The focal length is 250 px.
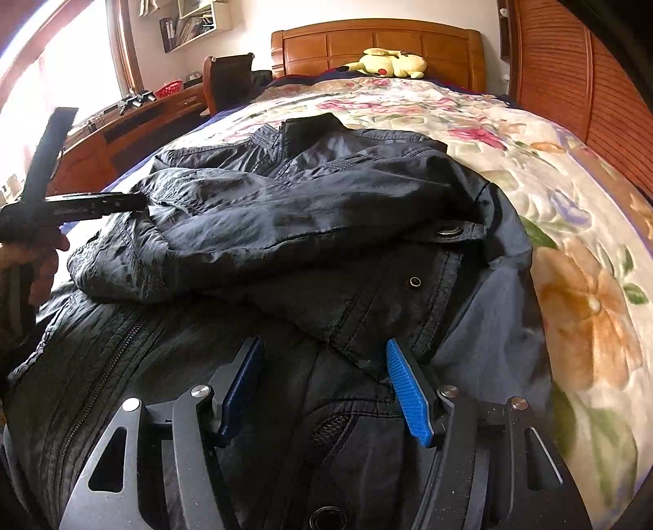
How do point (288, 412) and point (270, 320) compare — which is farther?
point (270, 320)

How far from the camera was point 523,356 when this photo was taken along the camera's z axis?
0.085 metres

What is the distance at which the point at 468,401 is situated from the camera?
65 millimetres

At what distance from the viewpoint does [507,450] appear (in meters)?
0.046

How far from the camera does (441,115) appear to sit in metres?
0.507

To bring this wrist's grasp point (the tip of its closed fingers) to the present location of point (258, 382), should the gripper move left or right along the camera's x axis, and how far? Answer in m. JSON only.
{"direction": "left", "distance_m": 0.033}

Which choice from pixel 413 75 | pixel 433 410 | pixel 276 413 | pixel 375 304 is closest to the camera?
pixel 433 410

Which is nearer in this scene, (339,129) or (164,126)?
(339,129)

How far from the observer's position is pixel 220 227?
156 millimetres

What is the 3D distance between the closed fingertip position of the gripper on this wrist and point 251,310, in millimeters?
50

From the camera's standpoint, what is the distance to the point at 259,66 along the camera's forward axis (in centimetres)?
130.8

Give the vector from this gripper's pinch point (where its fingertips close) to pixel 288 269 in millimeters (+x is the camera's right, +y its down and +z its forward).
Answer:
(-22, -41, 6)

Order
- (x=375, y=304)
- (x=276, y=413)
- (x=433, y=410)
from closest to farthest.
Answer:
(x=433, y=410)
(x=276, y=413)
(x=375, y=304)

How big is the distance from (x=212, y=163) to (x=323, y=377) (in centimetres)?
37.4

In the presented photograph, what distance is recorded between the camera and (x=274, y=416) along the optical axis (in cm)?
9.9

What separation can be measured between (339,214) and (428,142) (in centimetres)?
23.0

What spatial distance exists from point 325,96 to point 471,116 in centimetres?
63.4

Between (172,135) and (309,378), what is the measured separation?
1.706 metres

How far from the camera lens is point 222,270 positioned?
0.134 meters

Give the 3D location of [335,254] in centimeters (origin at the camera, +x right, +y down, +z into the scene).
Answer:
(0.4, -1.3, 13.3)

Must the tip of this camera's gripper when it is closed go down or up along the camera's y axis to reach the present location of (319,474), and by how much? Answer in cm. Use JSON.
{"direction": "down", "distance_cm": 4.8}

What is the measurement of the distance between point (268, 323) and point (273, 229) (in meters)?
0.053

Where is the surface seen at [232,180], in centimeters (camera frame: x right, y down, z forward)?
(-10.6, -10.9, 25.2)

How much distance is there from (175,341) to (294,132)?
317mm

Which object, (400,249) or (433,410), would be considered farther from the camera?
(400,249)

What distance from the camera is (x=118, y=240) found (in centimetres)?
17.0

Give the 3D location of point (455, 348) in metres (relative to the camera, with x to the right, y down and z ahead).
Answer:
(0.062, 0.034, 0.107)
